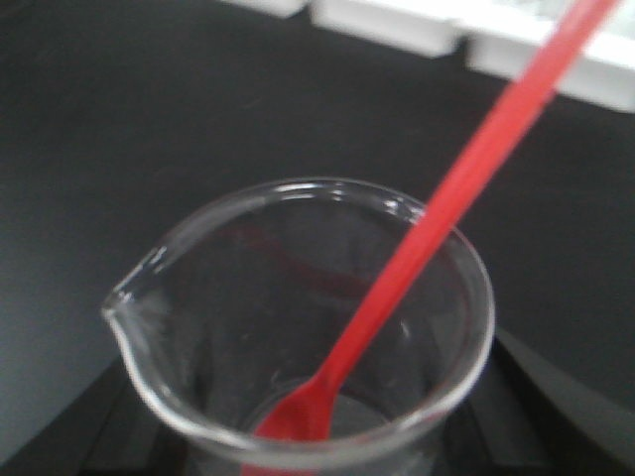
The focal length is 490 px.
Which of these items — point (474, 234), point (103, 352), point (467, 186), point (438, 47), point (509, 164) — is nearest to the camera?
point (467, 186)

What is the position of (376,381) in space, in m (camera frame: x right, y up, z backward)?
(0.015, -0.040, -0.123)

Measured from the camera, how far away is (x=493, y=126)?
7.5 cm

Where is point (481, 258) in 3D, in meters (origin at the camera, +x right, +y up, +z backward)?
(0.108, -0.024, -0.324)

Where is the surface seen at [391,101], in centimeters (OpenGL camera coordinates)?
(6.6, 10.6, -43.2)

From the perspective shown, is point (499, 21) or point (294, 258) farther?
point (499, 21)

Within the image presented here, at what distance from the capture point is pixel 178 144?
406mm

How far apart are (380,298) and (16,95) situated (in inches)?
19.05

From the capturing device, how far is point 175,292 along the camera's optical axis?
0.352 ft

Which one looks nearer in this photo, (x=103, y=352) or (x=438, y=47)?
(x=103, y=352)

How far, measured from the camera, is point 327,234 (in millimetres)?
116

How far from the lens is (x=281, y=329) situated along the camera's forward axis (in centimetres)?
12.7

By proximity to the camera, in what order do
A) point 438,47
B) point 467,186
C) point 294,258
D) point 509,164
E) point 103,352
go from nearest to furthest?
point 467,186, point 294,258, point 103,352, point 509,164, point 438,47

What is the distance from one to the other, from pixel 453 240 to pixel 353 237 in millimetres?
24

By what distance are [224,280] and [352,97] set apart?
1.146 feet

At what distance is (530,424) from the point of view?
77 millimetres

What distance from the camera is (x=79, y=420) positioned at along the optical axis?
0.246ft

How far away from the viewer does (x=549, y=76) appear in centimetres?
7.3

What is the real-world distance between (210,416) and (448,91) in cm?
39.1

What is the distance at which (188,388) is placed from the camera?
0.096 m

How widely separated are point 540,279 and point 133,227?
0.277 m

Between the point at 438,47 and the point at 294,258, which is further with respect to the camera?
the point at 438,47
